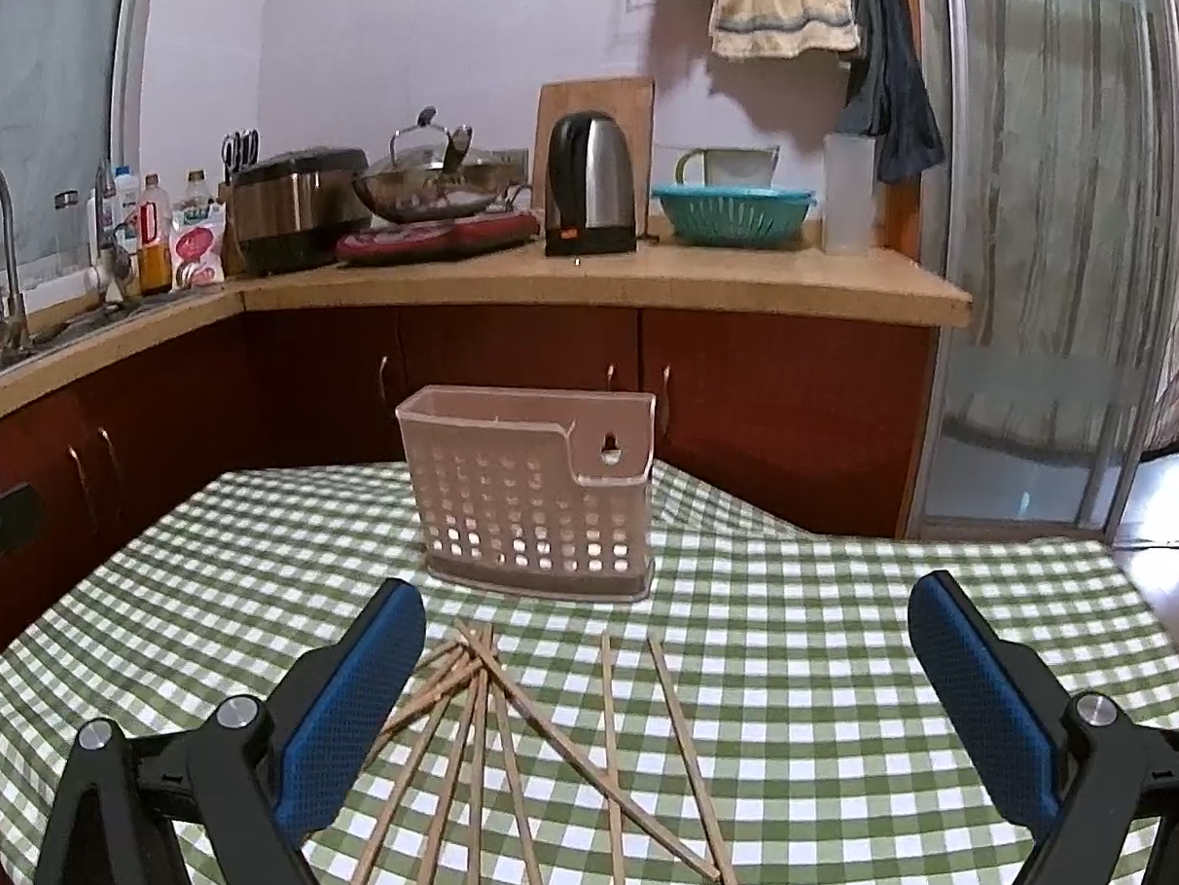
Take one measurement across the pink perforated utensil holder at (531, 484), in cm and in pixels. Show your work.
True size ≈ 15.7 cm
Edges: (520, 591), (528, 389)
Size in pixels = √((528 - 520)² + (591 - 389)²) = 202 px
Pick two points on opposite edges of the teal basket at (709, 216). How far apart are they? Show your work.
True size ≈ 24.0 cm
Edges: (665, 214), (804, 219)
Size in pixels = √((804 - 665)² + (219 - 214)²) = 139 px
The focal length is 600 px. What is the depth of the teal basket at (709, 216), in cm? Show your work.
Distance from the camera = focal length · true size / size in pixels = 600 · 24.0 / 139 = 103.6 cm
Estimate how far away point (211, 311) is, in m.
0.773
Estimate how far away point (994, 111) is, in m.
1.231
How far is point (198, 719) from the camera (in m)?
0.276
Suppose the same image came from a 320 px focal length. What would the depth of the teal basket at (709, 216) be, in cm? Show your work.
Distance from the camera = focal length · true size / size in pixels = 320 · 24.0 / 139 = 55.3 cm
